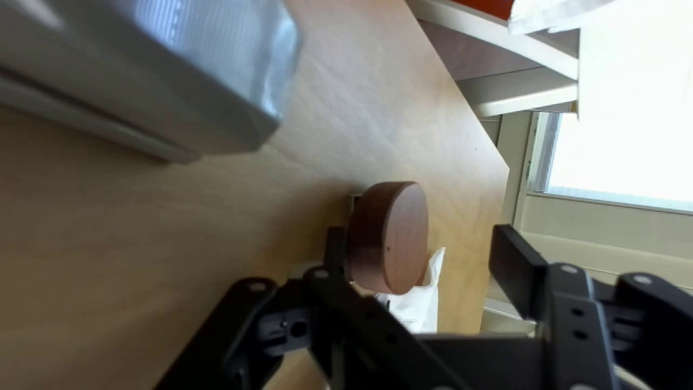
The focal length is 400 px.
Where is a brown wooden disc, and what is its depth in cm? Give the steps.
Position in the image: (388, 223)
Endpoints: (385, 292), (389, 182)
Size in the image = sqrt((389 - 385)^2 + (292 - 182)^2) = 110 px
Physical size: about 4.7 cm
Distance from the camera = focal length * physical size / size in the image = 400 * 4.7 / 110 = 17.1 cm
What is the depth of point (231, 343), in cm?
9.1
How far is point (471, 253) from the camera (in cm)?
44.4
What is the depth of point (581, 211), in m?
1.092
